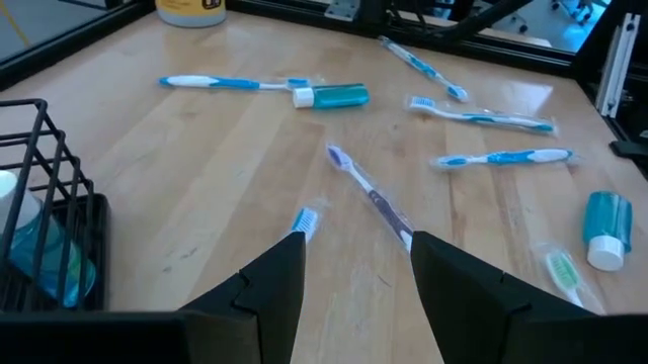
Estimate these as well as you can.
The gripper's remaining advance to be level with the loose toothbrush at (370,192) is 19 cm.
For the fingers to line up with the loose toothbrush at (370,192), the hand should shift 3 cm to the right.
